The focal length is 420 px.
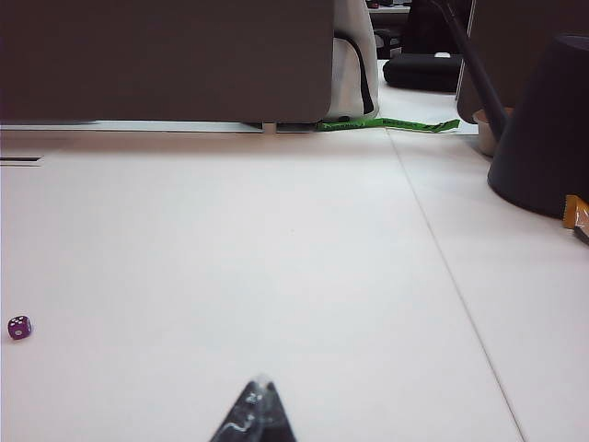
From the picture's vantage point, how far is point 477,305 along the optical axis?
1.102 feet

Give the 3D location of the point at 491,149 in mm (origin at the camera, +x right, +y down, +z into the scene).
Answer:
(277, -101, 606)

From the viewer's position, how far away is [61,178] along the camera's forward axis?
54.9 centimetres

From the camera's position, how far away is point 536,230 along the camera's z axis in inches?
17.10

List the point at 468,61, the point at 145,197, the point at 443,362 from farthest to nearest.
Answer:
the point at 468,61, the point at 145,197, the point at 443,362

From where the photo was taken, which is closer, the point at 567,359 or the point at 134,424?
the point at 134,424

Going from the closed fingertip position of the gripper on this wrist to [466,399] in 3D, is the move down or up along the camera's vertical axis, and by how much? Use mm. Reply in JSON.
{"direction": "down", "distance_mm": 74}

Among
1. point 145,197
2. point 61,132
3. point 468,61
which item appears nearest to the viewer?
point 145,197

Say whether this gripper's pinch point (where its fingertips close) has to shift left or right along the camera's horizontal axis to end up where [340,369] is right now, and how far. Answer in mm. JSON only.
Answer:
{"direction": "right", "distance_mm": 36}

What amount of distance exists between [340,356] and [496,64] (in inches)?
21.42

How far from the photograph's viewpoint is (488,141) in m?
0.61

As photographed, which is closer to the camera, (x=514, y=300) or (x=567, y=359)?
(x=567, y=359)

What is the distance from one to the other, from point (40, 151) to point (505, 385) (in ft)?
2.20

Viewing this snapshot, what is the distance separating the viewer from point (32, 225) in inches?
17.58

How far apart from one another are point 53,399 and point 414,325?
248mm

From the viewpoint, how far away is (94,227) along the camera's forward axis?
44.1 centimetres

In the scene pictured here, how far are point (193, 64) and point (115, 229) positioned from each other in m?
0.32

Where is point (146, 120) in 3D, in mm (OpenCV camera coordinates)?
(-252, -164, 692)

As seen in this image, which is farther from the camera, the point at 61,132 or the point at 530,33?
the point at 61,132

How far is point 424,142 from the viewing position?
26.30 inches

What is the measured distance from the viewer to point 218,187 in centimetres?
52.6

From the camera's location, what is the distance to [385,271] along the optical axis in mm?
374

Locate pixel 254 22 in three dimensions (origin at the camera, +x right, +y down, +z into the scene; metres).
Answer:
(-0.066, -0.285, 0.608)

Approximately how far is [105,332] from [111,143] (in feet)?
1.44

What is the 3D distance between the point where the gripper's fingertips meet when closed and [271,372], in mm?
194

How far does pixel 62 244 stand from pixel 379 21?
341.6 centimetres

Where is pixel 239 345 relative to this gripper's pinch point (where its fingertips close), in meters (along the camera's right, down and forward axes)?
(-0.034, 0.053, 0.203)
